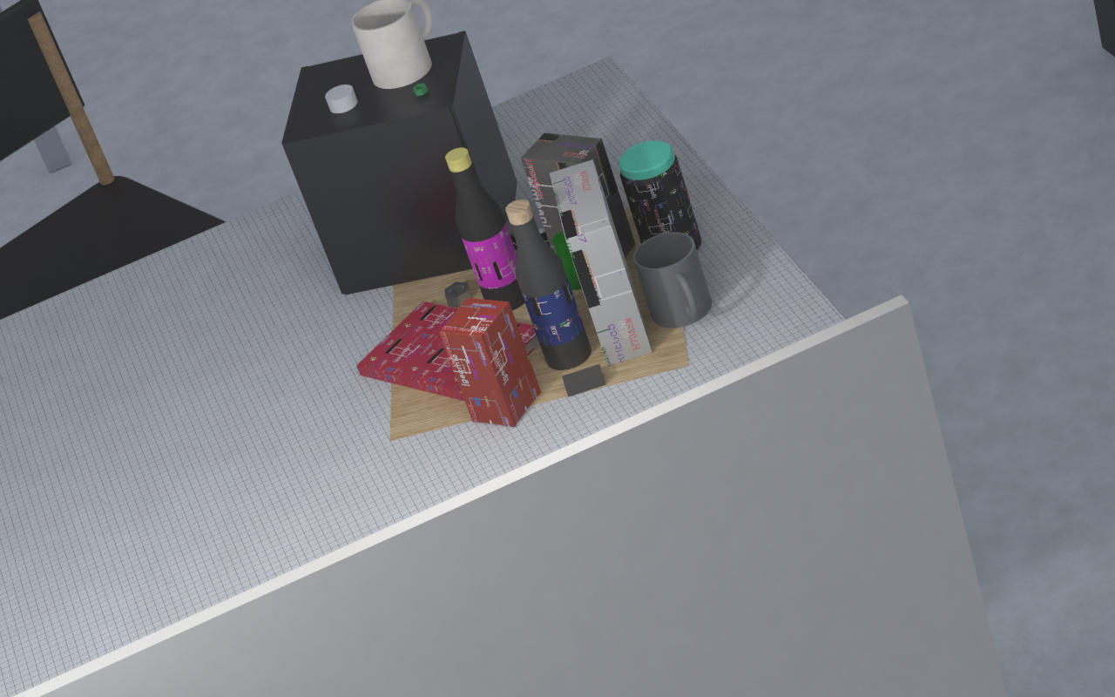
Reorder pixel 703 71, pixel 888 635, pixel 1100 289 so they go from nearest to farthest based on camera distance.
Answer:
pixel 888 635, pixel 1100 289, pixel 703 71

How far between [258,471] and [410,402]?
0.21 m

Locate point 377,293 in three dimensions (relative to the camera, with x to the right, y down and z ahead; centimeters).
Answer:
(-24.4, -7.5, 357.3)

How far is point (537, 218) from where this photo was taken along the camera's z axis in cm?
354.3

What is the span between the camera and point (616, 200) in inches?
135.32

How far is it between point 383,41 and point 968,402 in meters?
1.42

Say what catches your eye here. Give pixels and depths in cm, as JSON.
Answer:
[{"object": "bottle", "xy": [547, 293], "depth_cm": 323.6}]

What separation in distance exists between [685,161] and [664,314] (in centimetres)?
38.9

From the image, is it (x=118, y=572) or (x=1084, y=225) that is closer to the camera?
(x=118, y=572)

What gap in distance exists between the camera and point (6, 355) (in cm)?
371.5

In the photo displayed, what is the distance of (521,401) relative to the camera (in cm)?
324.2

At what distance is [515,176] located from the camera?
12.130 ft

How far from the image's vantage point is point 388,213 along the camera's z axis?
350.7 cm

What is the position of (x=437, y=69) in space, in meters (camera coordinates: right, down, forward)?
(-0.159, -0.371, 3.499)

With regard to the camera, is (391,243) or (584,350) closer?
(584,350)

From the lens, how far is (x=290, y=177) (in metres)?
5.67

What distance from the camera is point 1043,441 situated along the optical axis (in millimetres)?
4278

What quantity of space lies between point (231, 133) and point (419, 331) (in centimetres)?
257.7
